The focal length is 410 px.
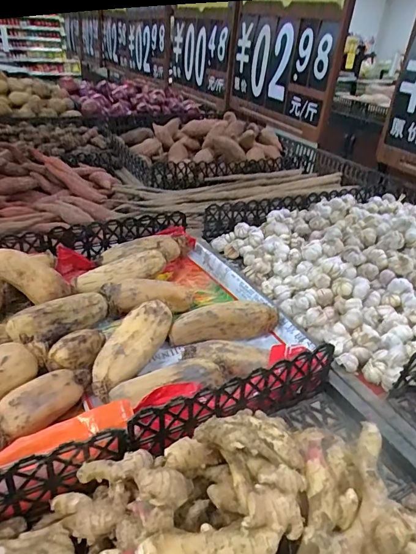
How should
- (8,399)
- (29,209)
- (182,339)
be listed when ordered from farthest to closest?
(29,209) > (182,339) > (8,399)

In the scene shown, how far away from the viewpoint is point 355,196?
152.2cm

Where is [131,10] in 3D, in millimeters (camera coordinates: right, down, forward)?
(-250, -873, 1357)

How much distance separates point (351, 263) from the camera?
102.2 centimetres

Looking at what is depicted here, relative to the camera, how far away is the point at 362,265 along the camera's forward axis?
1009mm

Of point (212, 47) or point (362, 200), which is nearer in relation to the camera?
point (212, 47)

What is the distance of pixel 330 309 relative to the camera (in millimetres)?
950

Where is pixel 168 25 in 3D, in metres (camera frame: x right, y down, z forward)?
(-0.099, -0.633, 1.043)

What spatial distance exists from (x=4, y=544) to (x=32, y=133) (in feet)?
6.511

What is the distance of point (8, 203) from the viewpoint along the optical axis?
1.294m

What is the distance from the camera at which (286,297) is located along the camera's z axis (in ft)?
3.249

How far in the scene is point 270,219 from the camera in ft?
4.194

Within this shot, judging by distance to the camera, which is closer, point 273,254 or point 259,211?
point 273,254

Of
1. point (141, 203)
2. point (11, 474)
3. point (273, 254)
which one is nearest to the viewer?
point (11, 474)

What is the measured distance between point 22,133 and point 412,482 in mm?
2158

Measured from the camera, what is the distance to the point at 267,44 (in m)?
0.699

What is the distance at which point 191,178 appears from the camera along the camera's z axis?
1.746 meters

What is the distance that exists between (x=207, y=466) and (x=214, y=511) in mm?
53

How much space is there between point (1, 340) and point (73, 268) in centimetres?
33.4

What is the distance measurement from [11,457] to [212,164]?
149.7 centimetres

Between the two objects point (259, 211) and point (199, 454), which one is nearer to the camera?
point (199, 454)

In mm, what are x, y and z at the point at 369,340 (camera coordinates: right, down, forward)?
(319, 126, 817)

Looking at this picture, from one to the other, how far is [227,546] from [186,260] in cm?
80.6
